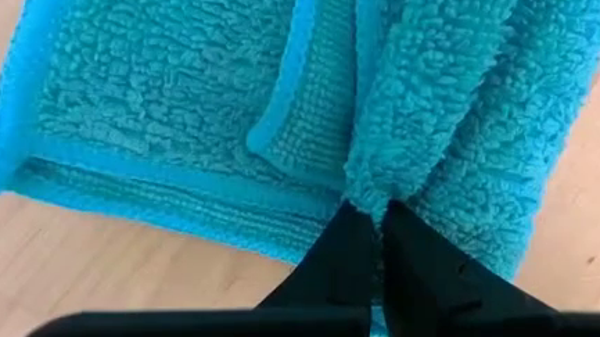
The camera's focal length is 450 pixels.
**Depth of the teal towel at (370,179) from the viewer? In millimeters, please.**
90 mm

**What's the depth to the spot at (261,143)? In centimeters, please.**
8.9 cm

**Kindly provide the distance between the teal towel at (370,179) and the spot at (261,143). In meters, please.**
0.023 m

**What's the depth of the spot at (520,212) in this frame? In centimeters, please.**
9.0 cm

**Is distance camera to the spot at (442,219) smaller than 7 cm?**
nope

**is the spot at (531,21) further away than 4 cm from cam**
yep

